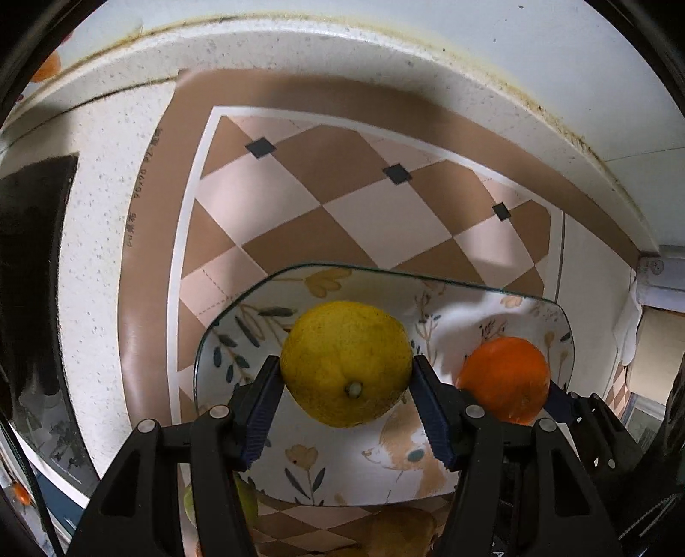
Q: I want to know how far the lemon at (346, 363) is from the camera.
A: 3.7 inches or so.
Q: I want to know how far the checked mat at (299, 205) is from the camera.
A: 5.5 inches or so.
Q: I want to know how far the flowered plate at (239, 325) is from the camera.
A: 4.8 inches or so.
Q: I want to know how far the point at (355, 366) is from the camera.
A: 3.7 inches or so.
